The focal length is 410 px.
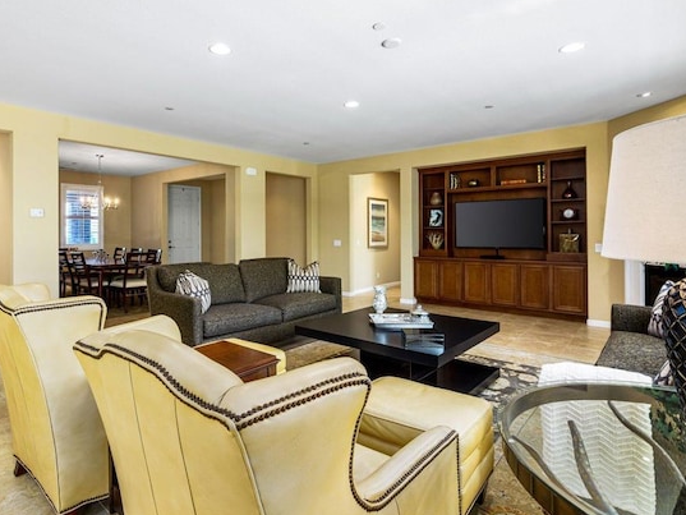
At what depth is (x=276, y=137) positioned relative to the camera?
19.6ft

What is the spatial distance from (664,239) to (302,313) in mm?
3800

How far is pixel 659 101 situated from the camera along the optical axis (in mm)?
4395

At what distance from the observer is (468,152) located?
633cm

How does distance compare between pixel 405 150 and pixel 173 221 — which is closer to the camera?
pixel 405 150

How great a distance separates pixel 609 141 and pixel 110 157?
8122mm

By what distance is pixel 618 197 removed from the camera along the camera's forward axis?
36.2 inches

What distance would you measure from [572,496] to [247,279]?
4.06 meters

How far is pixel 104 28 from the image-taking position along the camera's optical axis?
283cm

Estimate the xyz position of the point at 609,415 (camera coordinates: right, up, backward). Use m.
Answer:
(0.92, -0.55, -1.40)

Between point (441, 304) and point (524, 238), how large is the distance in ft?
5.58

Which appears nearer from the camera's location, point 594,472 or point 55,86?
point 594,472

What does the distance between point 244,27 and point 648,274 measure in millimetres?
5101

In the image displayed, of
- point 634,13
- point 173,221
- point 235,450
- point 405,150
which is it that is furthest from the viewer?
point 173,221

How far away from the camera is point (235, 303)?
4.40m

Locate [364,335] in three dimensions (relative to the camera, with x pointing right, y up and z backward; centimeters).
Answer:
(15, -55, -287)

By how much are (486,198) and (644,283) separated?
252 centimetres

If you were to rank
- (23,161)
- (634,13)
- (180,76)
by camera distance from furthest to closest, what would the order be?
(23,161), (180,76), (634,13)

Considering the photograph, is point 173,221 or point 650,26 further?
point 173,221

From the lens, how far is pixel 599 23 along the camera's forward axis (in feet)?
9.21

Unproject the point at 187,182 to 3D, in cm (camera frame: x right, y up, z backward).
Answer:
(-374, 180, -977)

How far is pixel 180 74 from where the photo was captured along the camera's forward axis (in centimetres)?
365

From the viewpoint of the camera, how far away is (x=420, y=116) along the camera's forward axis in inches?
196
